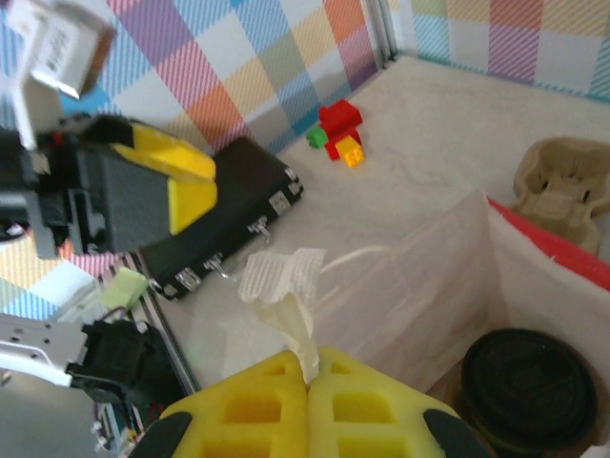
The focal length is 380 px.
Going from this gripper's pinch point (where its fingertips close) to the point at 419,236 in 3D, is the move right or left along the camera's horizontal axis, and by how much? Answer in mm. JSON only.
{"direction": "right", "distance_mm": 73}

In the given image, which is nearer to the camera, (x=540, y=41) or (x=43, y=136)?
(x=43, y=136)

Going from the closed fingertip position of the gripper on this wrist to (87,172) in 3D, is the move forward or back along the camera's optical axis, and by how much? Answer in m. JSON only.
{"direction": "forward", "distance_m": 0.104}

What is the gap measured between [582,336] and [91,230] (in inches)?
12.82

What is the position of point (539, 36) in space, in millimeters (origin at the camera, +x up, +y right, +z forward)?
(304, 376, 583)

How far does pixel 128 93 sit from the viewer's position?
617 millimetres

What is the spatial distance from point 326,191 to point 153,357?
0.37m

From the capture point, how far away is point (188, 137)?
2.349 feet

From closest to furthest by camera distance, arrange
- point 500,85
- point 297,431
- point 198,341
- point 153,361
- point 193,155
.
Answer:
point 297,431 → point 193,155 → point 153,361 → point 198,341 → point 500,85

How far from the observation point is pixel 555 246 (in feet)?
0.67

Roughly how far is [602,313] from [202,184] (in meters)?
0.25

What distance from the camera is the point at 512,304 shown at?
0.31 metres

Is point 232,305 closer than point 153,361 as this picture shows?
No

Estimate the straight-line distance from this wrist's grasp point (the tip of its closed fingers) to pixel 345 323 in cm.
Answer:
15.7

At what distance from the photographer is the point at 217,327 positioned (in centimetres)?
56.7

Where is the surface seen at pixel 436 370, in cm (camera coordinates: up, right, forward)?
(-13.4, 13.0, 35.7)

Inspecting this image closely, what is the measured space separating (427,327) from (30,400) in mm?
678

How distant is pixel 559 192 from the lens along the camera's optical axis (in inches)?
18.42

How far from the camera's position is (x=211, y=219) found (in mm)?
620

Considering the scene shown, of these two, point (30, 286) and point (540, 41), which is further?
point (30, 286)

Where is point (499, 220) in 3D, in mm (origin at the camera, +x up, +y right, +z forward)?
(6, 122, 229)

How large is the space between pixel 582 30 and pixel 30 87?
0.67 m

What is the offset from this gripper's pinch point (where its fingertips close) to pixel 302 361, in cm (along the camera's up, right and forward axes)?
(0.8, -0.1, -1.5)

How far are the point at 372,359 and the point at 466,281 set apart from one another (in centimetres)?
9.4

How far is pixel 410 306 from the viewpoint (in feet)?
0.88

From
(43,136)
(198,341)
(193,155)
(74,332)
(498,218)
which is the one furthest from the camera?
(198,341)

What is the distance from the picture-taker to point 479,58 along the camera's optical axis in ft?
2.28
